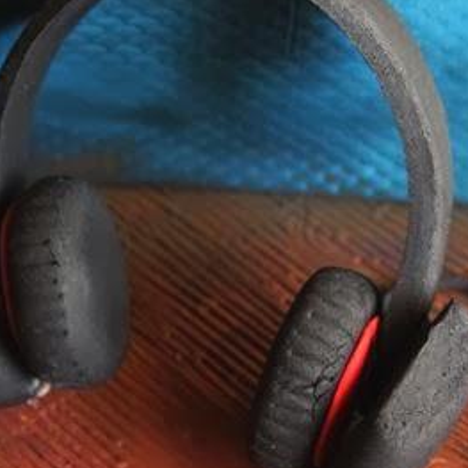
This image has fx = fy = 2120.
> Find the distance between the red accent ring seen at (346, 390) and the camera. Use a full sentence.
The depth at the red accent ring seen at (346, 390) is 365 mm.
> what is distance of the black headphone seen at (89, 264) to the camera
Use a full sentence.
Seen from the camera, the black headphone seen at (89, 264) lies at a depth of 376 mm.
